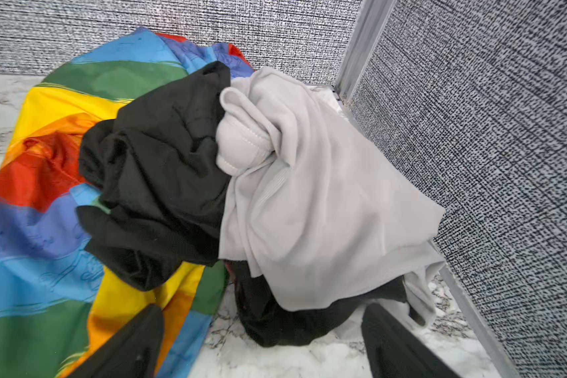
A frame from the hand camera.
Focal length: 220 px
tool-frame planar gripper move to the limp black garment near 147,153 (millimeters; count right and down as positive)	-88, -34
the striped cloth near 41,307 offset from gripper (L/R) (millimeters; count right as positive)	-181
forward reach from the gripper tips to the limp black garment near 147,153 (millimeters)	107
